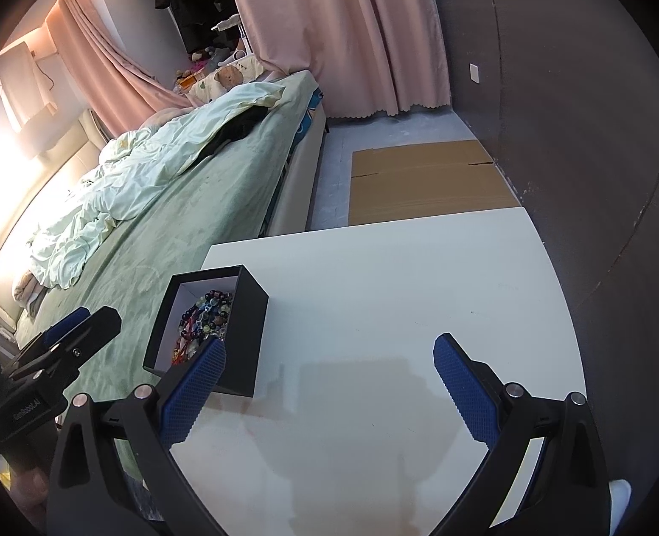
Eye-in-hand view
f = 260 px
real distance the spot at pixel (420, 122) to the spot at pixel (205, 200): 55 inches
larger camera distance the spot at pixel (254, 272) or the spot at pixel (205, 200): the spot at pixel (205, 200)
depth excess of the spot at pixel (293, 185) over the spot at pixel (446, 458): 25 inches
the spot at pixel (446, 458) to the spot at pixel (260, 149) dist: 28 inches
